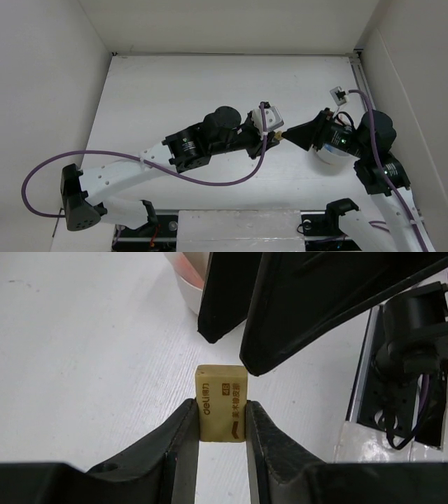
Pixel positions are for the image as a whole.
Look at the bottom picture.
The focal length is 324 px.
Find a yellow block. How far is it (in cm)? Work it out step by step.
Position in the image: (221, 403)
Opposite edges: (221, 365), (221, 441)
Apparent size = 441 - 365 = 76 px
Actual size ~ 3.3 cm
Distance = focal length * actual size / apparent size = 324 * 3.3 / 76 = 14.1 cm
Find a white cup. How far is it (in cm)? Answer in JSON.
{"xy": [187, 292], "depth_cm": 44.7}
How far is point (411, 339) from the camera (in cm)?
34.3
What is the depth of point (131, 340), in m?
0.492
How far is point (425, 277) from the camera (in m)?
0.105
